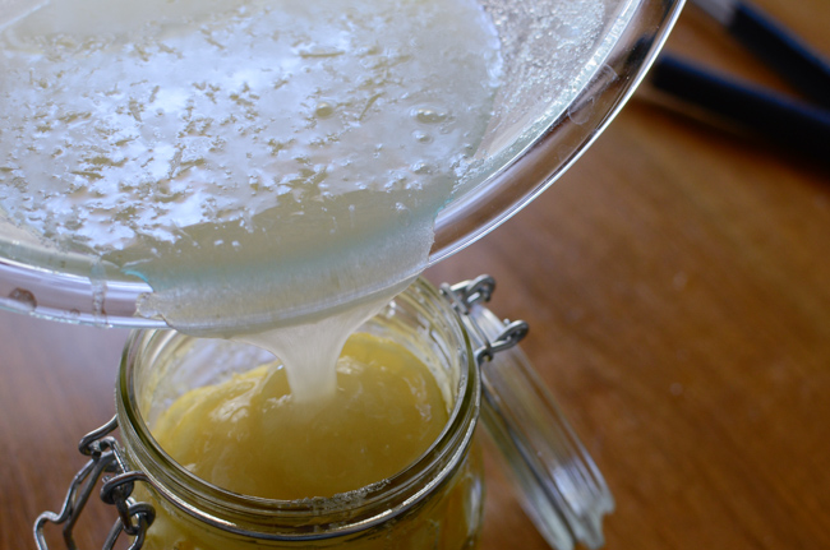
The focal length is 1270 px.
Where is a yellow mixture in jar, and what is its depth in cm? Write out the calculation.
Position in the image: (309, 431)
Opposite edges: (166, 449), (445, 403)
Span in the image = sqrt((445 - 166)**2 + (449 - 403)**2) = 283 px
Physical span ~ 7.9 cm
Distance from the camera = focal length * physical span / span in the image = 1270 * 7.9 / 283 = 35.5 cm
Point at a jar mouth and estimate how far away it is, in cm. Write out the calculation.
Position in the image: (310, 508)
Opposite edges: (134, 467), (476, 419)
Span in the image = sqrt((476 - 134)**2 + (467 - 419)**2) = 345 px
Physical span ~ 9.0 cm
Distance from the camera = focal length * physical span / span in the image = 1270 * 9.0 / 345 = 33.1 cm
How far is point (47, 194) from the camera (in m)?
0.29
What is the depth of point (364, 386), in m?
0.36
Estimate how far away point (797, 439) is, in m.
0.46
